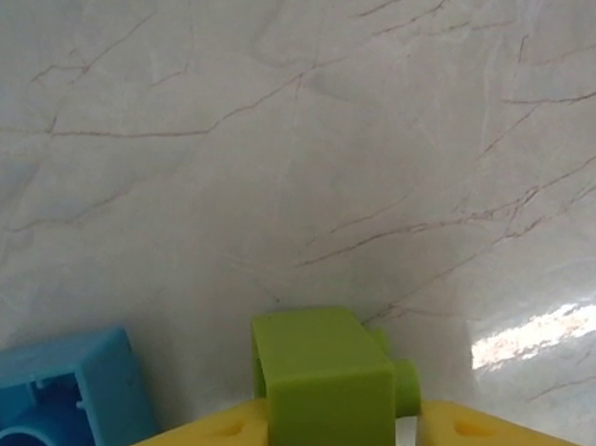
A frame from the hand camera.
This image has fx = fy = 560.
sensor-to-light blue hollow-bottomed plastic brick seen at (28,438) distance: 0.097 meters
further back: the spot at pixel (509,198) or the small lime green plastic brick seen at (325,417): the spot at pixel (509,198)
the spot at pixel (48,24) depth value: 0.108 meters
the spot at pixel (290,417) depth (from camera): 0.079 meters
